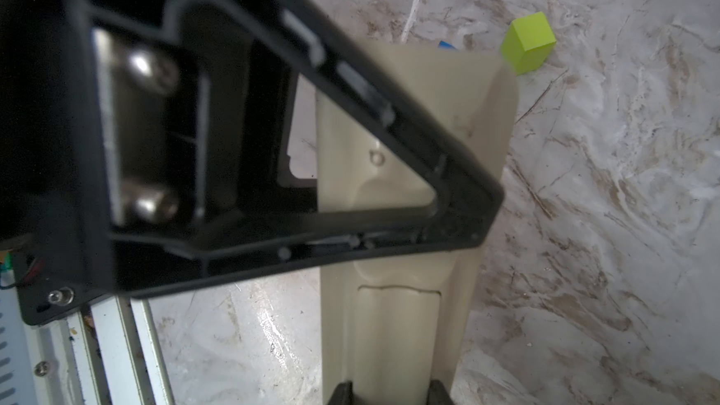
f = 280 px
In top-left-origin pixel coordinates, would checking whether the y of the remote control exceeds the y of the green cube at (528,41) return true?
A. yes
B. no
A

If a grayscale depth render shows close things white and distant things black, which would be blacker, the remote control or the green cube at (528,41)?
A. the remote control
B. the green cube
B

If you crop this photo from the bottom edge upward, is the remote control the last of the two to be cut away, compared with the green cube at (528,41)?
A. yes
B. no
B

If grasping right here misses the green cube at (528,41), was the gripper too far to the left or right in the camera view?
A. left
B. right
A

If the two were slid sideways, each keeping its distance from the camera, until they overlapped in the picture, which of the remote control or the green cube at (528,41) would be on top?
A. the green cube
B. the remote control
B

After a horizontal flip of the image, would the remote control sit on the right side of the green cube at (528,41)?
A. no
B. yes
B

